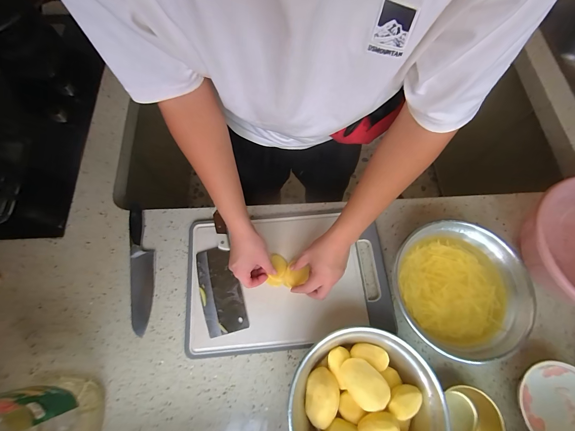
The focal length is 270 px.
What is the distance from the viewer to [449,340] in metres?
0.513

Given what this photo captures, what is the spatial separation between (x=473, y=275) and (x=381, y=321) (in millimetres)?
215

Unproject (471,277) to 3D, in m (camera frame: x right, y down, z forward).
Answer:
(0.382, 0.128, 0.556)

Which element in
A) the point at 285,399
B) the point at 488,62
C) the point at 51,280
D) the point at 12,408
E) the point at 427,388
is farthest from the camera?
the point at 51,280

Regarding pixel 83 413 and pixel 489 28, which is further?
pixel 83 413

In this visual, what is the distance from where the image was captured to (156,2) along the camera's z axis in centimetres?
23.9

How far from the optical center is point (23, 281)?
567 mm

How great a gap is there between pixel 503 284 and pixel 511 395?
0.208 meters

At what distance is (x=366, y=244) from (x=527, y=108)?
2.847 ft

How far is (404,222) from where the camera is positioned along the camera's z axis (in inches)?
24.93

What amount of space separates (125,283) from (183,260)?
12.9cm

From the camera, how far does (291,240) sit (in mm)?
610

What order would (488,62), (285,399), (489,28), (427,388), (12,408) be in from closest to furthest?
(489,28) < (488,62) < (12,408) < (427,388) < (285,399)

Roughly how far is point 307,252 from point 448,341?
1.041ft

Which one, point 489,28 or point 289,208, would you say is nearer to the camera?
point 489,28

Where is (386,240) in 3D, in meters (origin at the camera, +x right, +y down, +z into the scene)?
(0.230, 0.057, 0.622)

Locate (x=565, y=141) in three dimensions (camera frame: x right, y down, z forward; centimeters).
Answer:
(74.5, -19.9, 71.8)

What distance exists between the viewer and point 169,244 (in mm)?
621

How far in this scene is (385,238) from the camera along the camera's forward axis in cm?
62.3

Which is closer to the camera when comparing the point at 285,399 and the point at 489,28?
the point at 489,28

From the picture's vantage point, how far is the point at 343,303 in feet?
1.880

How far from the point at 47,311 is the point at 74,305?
0.053 meters

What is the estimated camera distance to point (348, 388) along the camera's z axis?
46.6cm
